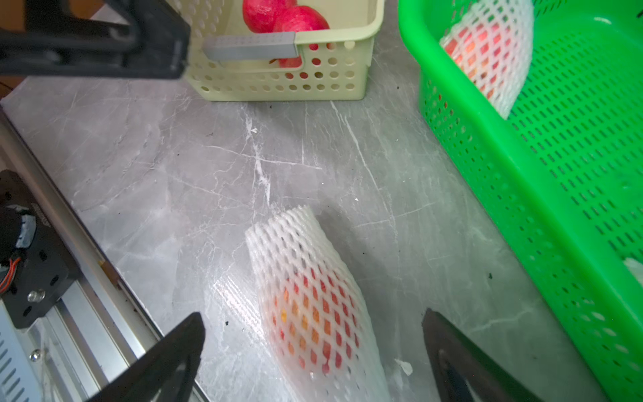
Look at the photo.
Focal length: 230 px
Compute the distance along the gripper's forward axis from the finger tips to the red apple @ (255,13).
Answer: 23.1 cm
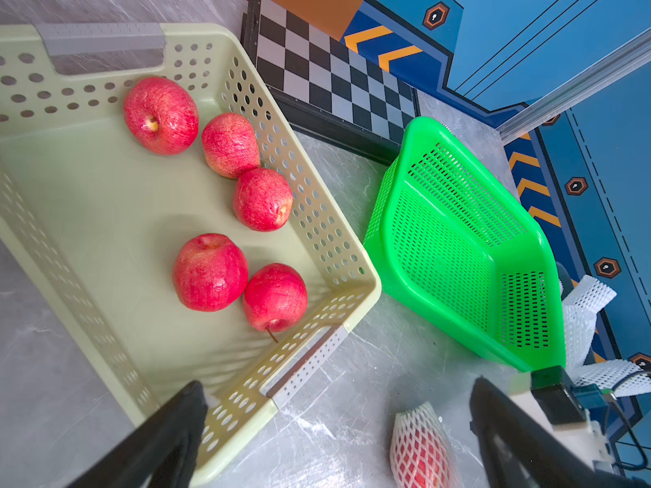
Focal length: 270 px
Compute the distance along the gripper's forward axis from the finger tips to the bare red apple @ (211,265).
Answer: 12.5 cm
